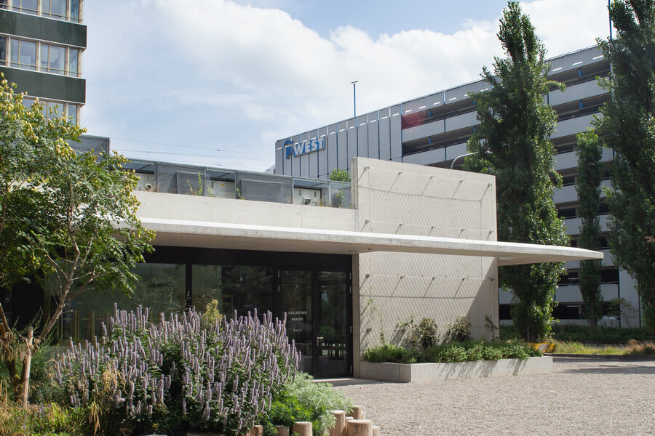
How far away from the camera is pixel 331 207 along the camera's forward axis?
15.8 metres

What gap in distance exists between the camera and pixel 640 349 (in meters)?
22.1

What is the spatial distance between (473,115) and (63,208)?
140 ft

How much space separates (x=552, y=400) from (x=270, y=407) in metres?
6.44

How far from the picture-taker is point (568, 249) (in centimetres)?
1669

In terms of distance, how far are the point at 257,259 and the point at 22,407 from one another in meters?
8.51

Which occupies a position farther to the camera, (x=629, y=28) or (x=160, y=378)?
(x=629, y=28)

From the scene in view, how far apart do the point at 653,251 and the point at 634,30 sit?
795cm

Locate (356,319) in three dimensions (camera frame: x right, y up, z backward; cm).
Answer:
(70, -240, -1570)

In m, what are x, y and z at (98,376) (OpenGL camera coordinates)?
(-2.11, -1.46, -6.14)

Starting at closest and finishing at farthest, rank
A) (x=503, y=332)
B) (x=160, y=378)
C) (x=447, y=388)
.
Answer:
(x=160, y=378), (x=447, y=388), (x=503, y=332)

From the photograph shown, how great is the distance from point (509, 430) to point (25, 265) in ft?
20.4

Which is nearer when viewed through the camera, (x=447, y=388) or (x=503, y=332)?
(x=447, y=388)

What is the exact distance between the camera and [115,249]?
7934mm

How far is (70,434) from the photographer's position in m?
5.71

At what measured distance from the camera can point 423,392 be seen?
40.9 ft

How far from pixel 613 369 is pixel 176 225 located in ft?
39.6

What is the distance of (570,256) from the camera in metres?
16.9

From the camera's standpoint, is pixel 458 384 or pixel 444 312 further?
pixel 444 312

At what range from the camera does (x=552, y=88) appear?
147ft

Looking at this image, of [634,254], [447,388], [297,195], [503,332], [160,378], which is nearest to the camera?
[160,378]

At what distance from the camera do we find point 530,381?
46.9 ft

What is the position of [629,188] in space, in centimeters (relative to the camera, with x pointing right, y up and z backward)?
(1096, 107, -2419)
